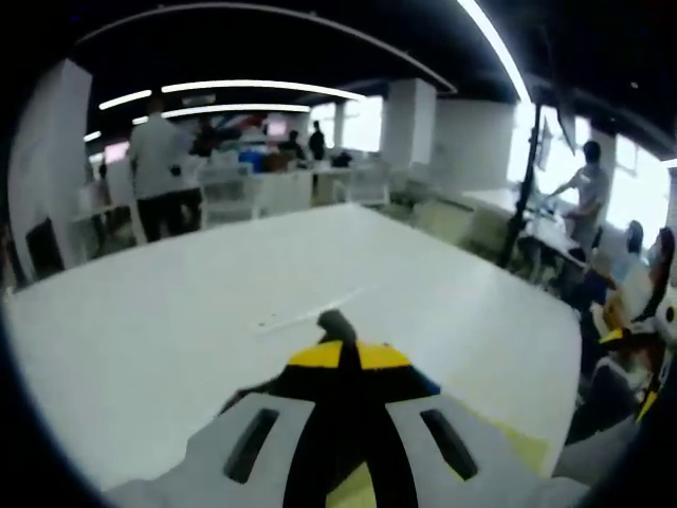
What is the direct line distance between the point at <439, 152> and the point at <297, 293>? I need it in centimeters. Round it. 510 cm.
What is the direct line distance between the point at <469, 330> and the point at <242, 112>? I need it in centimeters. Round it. 619 cm.
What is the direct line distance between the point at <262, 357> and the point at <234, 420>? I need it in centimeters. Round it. 33 cm.
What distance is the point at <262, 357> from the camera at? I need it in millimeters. 329 mm.
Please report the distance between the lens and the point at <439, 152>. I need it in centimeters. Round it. 449 cm.
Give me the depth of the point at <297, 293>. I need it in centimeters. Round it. 49 cm.
